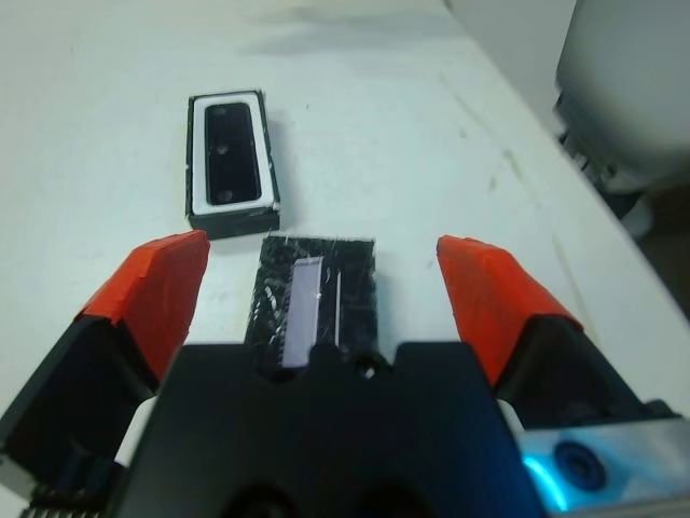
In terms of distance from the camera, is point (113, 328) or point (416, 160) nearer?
point (113, 328)

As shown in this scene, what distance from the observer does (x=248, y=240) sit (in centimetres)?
19.2

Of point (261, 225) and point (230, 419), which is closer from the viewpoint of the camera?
point (230, 419)

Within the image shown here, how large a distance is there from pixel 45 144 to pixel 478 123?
331 mm

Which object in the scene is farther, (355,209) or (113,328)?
(355,209)

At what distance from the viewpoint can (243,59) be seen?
0.971ft

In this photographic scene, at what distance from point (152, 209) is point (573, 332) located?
221 mm

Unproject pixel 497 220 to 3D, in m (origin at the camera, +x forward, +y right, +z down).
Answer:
(0.194, 0.104, -0.030)

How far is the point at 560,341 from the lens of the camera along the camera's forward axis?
6.9 cm

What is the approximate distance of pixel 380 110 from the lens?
0.826 ft

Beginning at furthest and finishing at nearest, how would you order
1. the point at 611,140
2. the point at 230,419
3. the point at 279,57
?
1. the point at 279,57
2. the point at 611,140
3. the point at 230,419

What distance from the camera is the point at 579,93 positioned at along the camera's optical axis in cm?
24.0

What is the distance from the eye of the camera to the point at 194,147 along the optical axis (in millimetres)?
199

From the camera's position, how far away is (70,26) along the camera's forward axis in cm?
35.5

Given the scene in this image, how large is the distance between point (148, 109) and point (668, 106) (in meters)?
0.363

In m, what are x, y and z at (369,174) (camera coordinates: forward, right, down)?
(0.217, 0.030, -0.065)

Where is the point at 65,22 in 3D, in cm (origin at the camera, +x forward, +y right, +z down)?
(36.3, -30.1, -29.0)

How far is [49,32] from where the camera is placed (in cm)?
35.1

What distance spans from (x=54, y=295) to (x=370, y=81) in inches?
10.72

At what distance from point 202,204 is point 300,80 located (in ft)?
0.552

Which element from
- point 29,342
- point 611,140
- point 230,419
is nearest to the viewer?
point 230,419

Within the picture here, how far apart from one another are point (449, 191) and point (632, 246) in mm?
106

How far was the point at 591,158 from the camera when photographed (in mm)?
248
